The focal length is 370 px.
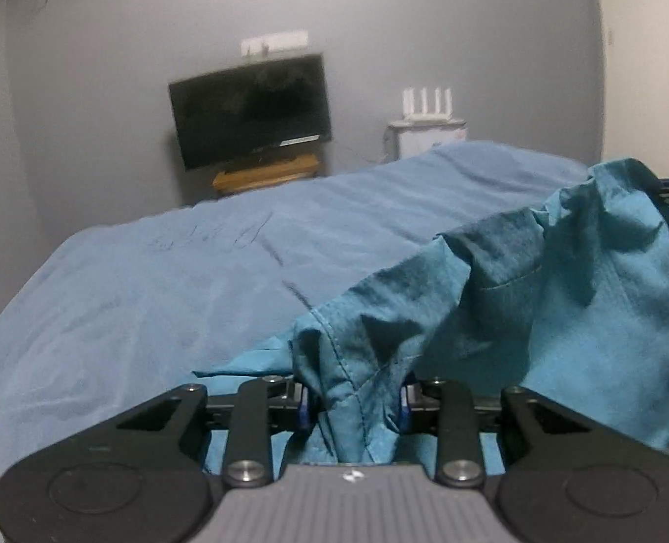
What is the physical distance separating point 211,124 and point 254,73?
335mm

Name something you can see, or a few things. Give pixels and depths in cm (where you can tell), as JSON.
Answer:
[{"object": "dark television", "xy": [250, 110], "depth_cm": 169.2}, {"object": "wooden stand", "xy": [265, 176], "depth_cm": 172.9}, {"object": "blue bed", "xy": [196, 267], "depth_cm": 72.7}, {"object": "large teal jacket", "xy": [564, 306]}, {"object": "white router", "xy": [427, 117], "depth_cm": 191.7}]

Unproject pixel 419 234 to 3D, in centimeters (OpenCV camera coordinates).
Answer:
(17.7, -7.8, 74.9)

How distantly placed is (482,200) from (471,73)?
1532 millimetres

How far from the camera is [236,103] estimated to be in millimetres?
1662

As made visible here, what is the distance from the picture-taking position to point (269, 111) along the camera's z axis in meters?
1.71

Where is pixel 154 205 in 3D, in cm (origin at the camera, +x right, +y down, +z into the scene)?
(-110.6, -40.0, 202.4)

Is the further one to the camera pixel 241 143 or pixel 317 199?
pixel 241 143

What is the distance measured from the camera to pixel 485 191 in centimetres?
87.7

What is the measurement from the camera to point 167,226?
3.145 ft

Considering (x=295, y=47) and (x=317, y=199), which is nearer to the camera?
(x=317, y=199)

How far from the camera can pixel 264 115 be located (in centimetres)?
171.7

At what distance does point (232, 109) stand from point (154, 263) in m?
1.21

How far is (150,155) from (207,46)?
705 millimetres

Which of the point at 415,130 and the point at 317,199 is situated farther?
the point at 415,130

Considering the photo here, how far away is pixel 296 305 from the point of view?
60.0 cm

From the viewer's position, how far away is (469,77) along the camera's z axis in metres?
1.89

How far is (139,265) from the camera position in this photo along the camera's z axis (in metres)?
0.76
